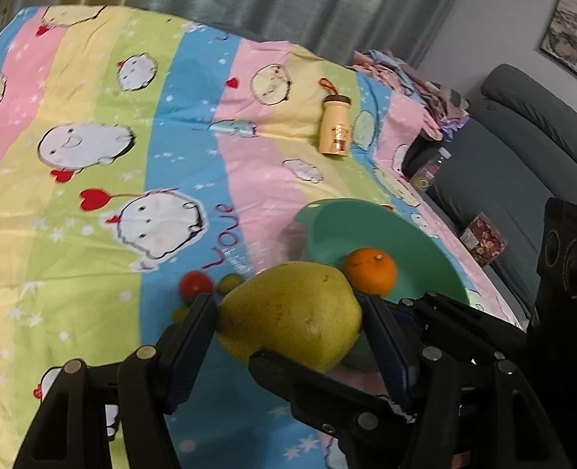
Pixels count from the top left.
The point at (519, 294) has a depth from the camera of 57 cm.
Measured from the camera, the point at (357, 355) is 22 cm away.
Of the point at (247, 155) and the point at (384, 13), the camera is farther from the point at (384, 13).
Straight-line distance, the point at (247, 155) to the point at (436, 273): 35 cm.
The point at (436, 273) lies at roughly 31 cm from the camera.
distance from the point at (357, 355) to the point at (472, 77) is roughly 140 cm
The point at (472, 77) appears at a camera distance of 94 cm.
